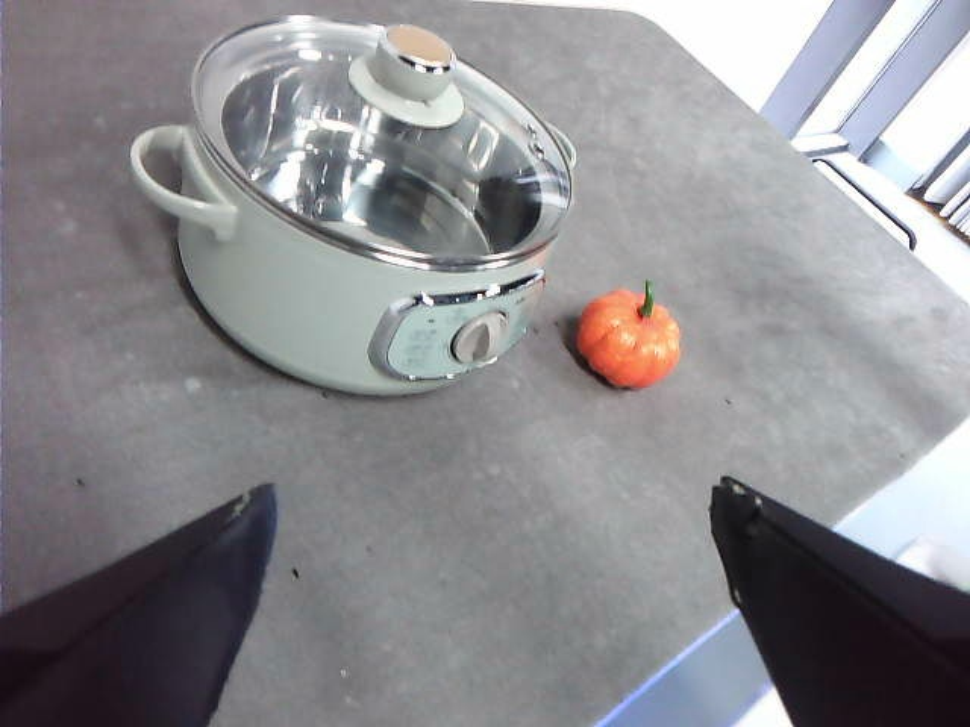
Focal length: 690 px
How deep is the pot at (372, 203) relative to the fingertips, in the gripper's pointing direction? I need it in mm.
426 mm.
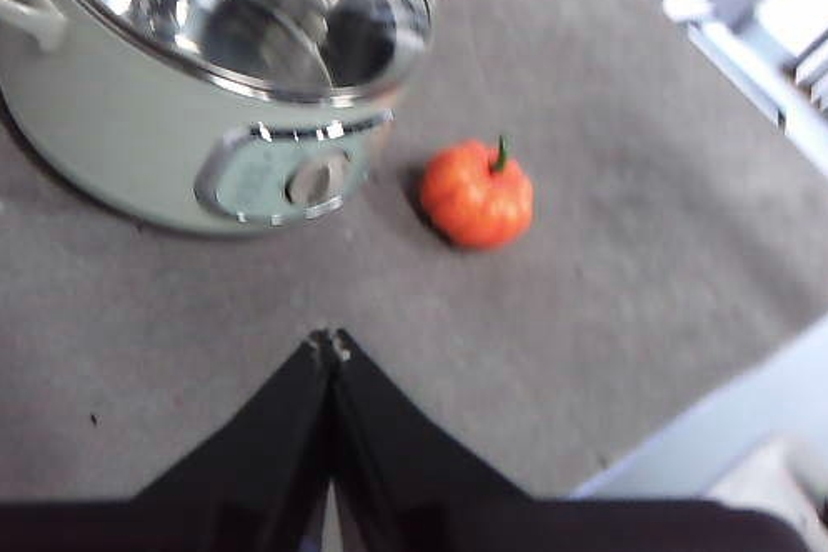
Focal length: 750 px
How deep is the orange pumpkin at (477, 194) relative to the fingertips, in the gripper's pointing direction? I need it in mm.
382 mm.
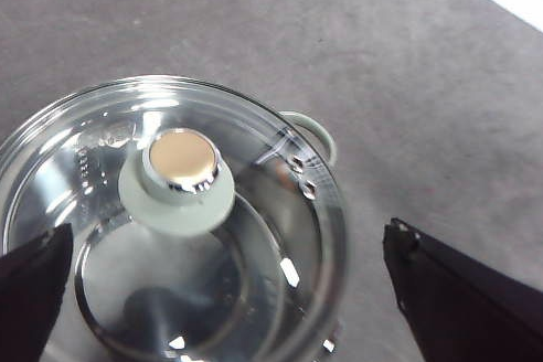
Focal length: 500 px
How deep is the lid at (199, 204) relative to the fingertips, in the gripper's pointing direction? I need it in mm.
152 mm.
